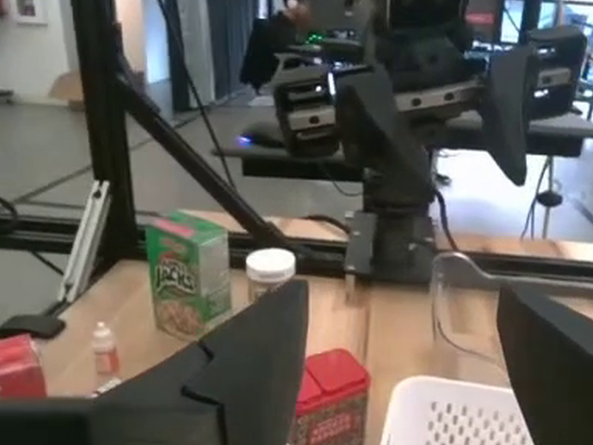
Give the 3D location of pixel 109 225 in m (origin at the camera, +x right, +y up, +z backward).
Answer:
(-0.235, -0.004, -0.679)

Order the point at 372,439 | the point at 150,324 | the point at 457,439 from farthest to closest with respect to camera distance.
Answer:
1. the point at 150,324
2. the point at 372,439
3. the point at 457,439

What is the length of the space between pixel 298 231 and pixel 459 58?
0.521m

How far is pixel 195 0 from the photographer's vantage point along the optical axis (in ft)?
16.832

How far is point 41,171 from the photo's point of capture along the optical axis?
12.202 ft

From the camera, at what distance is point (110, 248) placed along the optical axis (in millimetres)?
692

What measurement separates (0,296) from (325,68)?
7.665ft

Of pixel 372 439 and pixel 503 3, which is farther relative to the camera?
pixel 503 3

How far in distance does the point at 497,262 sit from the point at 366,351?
0.885 feet

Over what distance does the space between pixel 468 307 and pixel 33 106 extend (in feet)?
19.303

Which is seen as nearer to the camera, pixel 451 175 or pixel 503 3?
pixel 503 3

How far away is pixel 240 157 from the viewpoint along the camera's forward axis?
990 mm

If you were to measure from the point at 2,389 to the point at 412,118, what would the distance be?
0.287m

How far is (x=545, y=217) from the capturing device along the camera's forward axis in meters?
1.221

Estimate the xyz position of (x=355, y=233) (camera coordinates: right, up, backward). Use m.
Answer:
(0.088, -0.016, -0.729)

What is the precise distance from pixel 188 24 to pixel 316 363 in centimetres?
532.4

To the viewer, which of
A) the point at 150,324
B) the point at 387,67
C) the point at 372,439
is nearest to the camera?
the point at 387,67

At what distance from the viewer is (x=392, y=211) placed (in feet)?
2.067

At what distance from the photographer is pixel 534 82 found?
26.9 centimetres

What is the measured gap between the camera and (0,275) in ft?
7.897

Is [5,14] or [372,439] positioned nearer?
[372,439]

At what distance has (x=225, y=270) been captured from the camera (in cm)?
51.2

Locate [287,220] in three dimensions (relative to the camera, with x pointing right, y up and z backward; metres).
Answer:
(-0.012, 0.003, -0.823)
